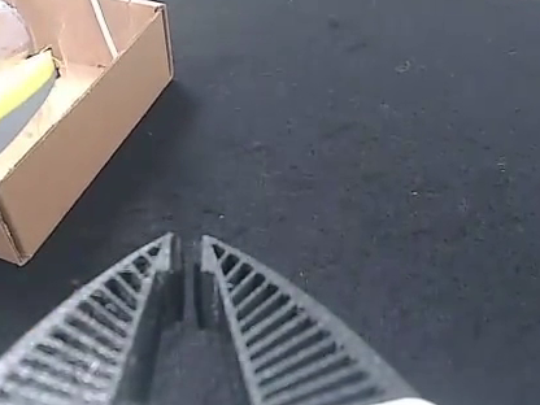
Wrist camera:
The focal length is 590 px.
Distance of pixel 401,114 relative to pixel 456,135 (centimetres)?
3.0 cm

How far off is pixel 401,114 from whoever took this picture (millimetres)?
320 mm

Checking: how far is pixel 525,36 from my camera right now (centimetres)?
36.3 cm

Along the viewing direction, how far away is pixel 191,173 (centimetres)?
29.5 cm

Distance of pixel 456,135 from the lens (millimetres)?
308 mm

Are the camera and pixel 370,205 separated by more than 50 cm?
No

